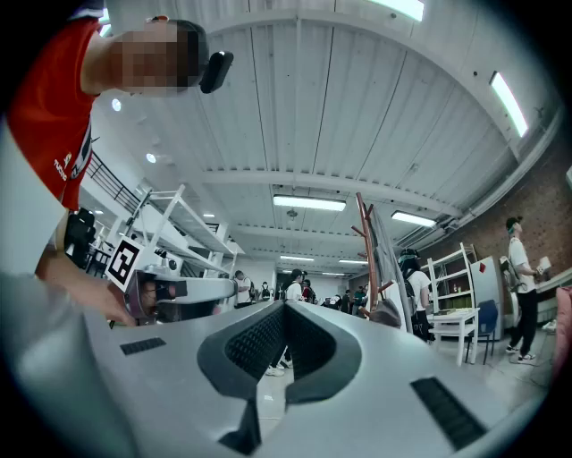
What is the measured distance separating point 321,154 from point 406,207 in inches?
87.10

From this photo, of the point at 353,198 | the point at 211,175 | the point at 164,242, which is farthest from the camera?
the point at 353,198

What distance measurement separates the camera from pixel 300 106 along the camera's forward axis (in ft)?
3.959

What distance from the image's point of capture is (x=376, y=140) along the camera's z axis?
1.395 metres

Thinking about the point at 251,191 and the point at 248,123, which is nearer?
the point at 248,123

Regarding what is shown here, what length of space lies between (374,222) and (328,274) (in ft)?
14.725

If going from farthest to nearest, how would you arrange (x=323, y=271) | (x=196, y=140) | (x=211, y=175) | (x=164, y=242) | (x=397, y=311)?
(x=323, y=271) → (x=211, y=175) → (x=196, y=140) → (x=164, y=242) → (x=397, y=311)

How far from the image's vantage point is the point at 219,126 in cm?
143.5

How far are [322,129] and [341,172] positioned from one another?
0.763 meters

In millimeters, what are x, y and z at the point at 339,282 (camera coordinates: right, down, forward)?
(2063, 2126, 4933)

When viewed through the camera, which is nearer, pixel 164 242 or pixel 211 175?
pixel 164 242

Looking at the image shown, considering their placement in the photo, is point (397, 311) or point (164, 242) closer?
point (397, 311)

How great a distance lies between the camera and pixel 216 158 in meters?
1.895

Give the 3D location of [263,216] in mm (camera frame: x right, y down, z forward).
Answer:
(-580, -281, 3268)

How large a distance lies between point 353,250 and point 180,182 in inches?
205.97

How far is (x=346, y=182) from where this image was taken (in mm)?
2003

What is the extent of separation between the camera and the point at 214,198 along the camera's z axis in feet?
8.778

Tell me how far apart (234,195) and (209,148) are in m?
1.080

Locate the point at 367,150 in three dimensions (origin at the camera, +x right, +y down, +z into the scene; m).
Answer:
(1.114, -1.070, 1.549)

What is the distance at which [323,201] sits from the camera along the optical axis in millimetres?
2054

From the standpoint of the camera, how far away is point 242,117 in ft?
4.403

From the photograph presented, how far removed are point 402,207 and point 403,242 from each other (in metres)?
1.711

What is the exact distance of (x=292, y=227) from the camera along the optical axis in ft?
11.774
